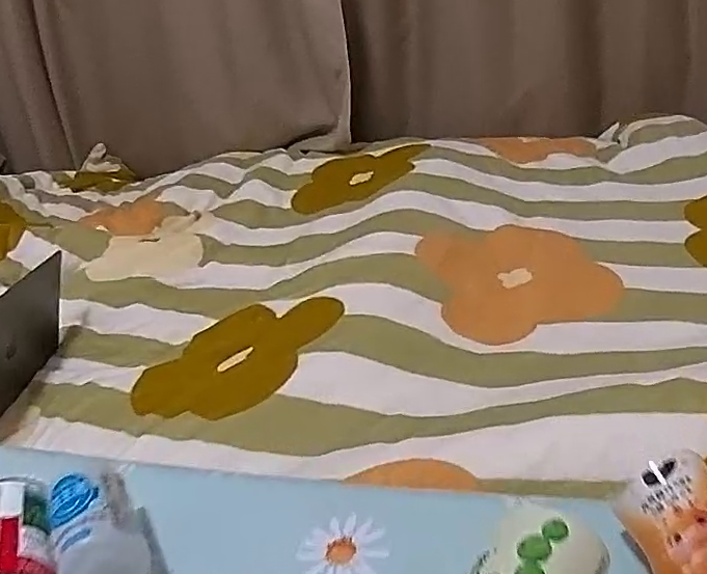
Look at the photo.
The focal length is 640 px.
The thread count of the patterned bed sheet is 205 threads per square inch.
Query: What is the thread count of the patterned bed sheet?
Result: The thread count of the patterned bed sheet is 205 threads per square inch.
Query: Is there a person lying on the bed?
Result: No, there is no person lying on the bed.
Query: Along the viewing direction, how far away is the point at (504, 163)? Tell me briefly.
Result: About 122.5 cm.
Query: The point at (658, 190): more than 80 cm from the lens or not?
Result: yep
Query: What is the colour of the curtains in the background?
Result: Greyish brown
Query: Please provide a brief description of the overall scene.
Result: A bed covered with a wavy-striped, floral-patterned sheet stands in front of long curtains. In the foreground is a light blue surface decorated with a daisy, with several containers and other items along the lower edge of the view. Part of a dark, flat panel is visible at the left.
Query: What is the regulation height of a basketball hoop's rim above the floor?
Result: 10 feet (about 3.05 metres)
